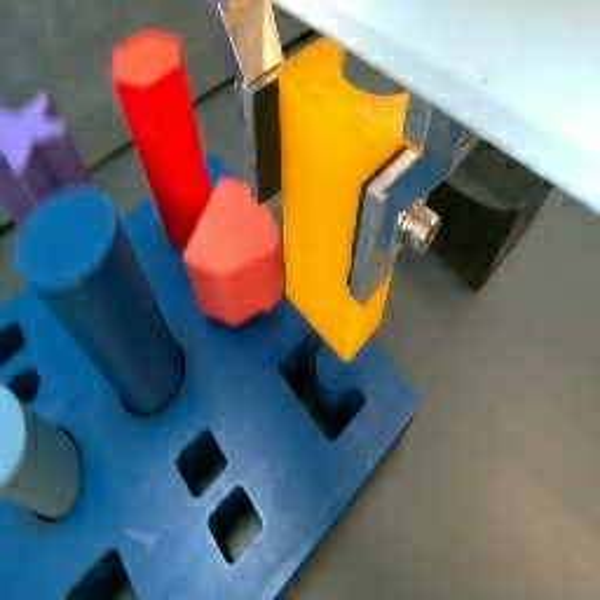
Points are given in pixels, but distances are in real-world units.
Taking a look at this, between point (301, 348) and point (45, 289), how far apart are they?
14.9 cm

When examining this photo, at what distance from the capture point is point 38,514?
0.199 meters

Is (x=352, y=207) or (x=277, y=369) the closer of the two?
(x=352, y=207)

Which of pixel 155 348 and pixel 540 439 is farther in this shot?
pixel 540 439

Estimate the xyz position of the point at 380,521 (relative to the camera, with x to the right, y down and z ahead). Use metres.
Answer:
(0.057, 0.108, 0.239)

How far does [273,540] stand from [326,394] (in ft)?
0.236

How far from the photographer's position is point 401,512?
0.241 m

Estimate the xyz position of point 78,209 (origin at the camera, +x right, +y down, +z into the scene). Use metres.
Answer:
(-0.091, -0.030, 0.155)

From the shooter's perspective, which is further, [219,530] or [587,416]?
[587,416]

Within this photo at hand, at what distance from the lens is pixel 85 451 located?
21.2 cm

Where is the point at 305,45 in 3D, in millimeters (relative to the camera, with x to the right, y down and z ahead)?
(17, -251, 475)

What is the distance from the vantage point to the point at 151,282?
0.261m

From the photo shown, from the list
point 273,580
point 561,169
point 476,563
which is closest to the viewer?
point 561,169

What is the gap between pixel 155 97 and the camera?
0.196 meters

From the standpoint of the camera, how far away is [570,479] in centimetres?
24.6

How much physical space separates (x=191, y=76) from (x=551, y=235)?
1.286ft

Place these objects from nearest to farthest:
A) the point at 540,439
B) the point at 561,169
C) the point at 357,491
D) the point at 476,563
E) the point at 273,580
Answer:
the point at 561,169
the point at 273,580
the point at 357,491
the point at 476,563
the point at 540,439

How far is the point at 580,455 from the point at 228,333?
251 mm

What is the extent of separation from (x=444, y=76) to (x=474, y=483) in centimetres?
23.5

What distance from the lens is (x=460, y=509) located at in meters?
0.240

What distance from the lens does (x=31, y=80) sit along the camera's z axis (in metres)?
0.348

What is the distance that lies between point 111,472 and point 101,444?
0.015 metres

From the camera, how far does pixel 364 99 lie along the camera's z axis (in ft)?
0.397
